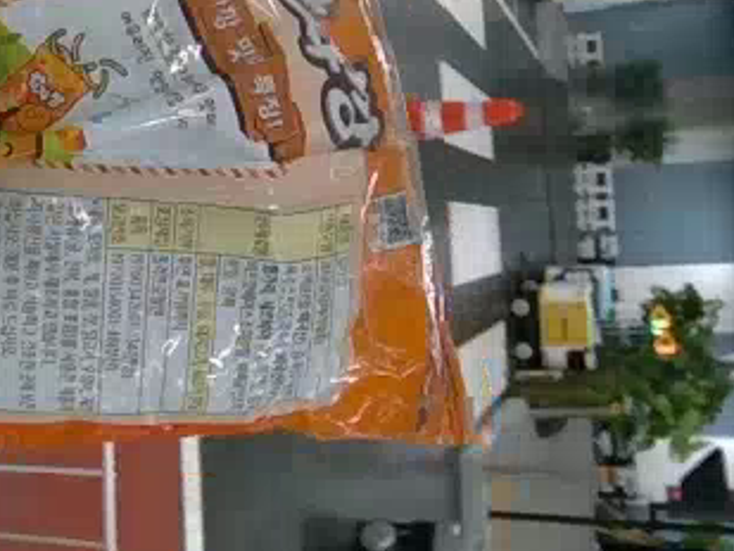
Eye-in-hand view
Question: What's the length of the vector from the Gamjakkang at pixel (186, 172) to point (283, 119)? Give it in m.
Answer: About 0.025 m, straight-line.

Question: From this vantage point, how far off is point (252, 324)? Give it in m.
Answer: Around 0.199 m.

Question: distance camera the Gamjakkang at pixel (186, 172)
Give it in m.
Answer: That's 0.188 m.

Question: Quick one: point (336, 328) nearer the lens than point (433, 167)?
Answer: yes

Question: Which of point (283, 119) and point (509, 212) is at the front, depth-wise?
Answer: The nearer one is point (283, 119).

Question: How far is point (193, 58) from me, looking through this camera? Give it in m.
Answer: 0.191 m or so.

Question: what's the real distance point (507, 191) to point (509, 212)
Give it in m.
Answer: The distance is about 0.147 m.

